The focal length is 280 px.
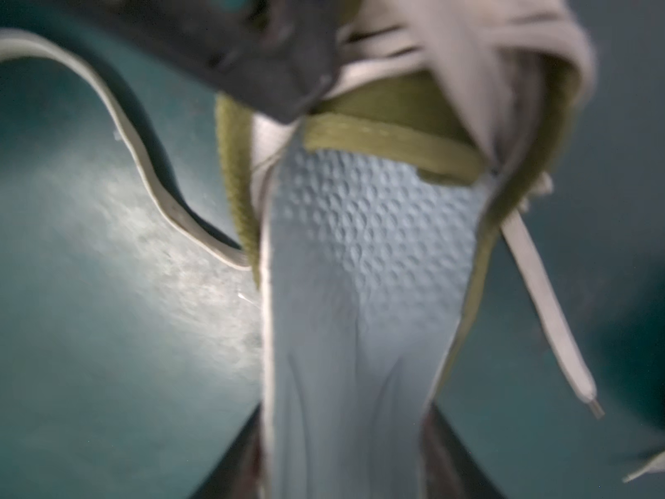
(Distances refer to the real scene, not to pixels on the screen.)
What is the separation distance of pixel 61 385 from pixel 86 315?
0.043 m

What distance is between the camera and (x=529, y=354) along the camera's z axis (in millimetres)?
179

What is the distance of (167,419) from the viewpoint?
0.169 m

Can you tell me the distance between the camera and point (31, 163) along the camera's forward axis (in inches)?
5.39

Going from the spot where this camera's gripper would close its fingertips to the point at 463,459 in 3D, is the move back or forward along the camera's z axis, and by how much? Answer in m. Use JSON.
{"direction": "back", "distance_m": 0.023}

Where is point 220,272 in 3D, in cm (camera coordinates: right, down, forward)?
(-6.1, 1.1, 15.4)

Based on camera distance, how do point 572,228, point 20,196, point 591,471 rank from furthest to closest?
point 591,471 > point 572,228 > point 20,196

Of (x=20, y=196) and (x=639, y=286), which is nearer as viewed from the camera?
(x=20, y=196)

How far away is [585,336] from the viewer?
18.0cm

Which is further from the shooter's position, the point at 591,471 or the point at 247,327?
the point at 591,471

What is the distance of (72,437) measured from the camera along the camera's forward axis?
0.167 m

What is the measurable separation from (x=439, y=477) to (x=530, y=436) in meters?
0.172

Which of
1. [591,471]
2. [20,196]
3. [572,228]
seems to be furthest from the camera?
[591,471]

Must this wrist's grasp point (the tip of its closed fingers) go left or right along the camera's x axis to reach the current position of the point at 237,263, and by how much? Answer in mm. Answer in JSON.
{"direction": "left", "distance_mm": 58}

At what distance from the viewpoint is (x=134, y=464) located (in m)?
0.173

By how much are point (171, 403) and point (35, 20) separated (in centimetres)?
18.9

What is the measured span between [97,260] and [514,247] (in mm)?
230

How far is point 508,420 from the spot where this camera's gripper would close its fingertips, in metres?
0.157

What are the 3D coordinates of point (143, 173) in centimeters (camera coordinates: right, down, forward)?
(-9.1, -3.4, 13.5)

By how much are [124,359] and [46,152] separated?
0.106 metres

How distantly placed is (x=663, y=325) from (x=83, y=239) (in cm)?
35.3

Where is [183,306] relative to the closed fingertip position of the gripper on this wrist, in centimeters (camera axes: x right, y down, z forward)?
(-8.9, -2.0, 6.1)

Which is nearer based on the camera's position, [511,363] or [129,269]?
[129,269]

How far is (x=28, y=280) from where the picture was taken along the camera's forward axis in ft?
0.485

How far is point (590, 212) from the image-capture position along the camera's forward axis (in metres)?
0.164

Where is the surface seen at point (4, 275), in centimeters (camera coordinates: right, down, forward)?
(-17.0, 1.3, 14.6)

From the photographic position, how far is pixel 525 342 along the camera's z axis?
0.177 meters
